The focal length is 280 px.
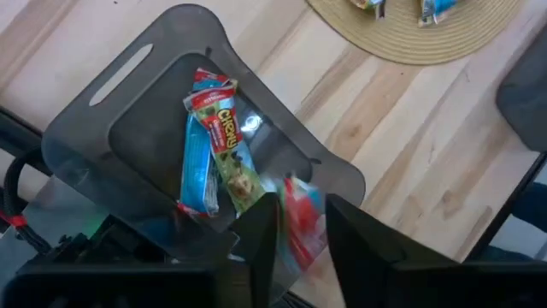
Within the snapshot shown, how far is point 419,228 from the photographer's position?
13.18 inches

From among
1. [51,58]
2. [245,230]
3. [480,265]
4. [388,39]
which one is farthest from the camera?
[388,39]

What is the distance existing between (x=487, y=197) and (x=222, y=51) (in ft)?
1.195

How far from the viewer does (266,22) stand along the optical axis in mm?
249

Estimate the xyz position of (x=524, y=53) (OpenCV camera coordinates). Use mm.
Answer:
(290, -120, 320)

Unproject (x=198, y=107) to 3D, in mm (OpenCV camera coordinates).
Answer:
(-61, -38, 214)

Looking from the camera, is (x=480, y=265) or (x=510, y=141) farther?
(x=510, y=141)

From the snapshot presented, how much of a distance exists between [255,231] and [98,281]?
0.137 feet

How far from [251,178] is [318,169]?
0.252 ft

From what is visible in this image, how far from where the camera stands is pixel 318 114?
277 mm

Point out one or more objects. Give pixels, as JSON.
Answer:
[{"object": "red-wrapped bar", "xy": [301, 224]}]

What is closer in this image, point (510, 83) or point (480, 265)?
point (480, 265)

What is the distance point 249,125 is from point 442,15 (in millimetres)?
231

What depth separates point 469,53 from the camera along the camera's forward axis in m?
0.303

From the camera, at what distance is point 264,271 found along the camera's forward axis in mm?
73

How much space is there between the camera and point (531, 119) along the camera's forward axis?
1.074ft

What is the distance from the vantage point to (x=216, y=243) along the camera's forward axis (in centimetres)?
6.6

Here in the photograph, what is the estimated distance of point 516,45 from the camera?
0.315 meters
